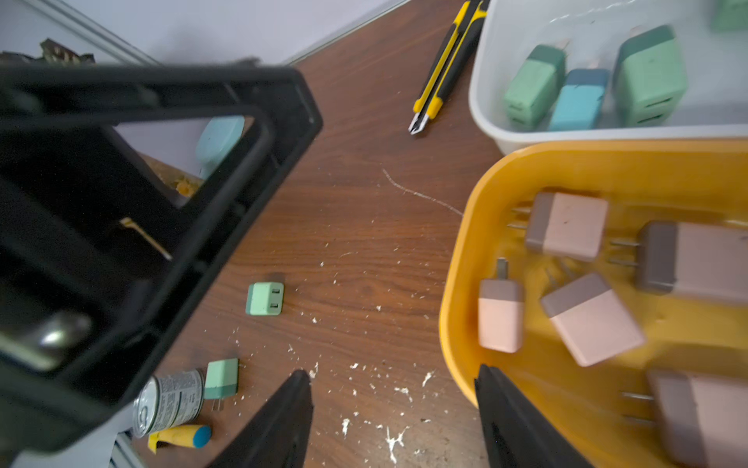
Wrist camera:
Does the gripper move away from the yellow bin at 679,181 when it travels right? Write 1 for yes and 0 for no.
0
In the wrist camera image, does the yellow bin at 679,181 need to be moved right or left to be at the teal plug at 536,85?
left
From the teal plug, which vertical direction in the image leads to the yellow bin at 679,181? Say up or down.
down
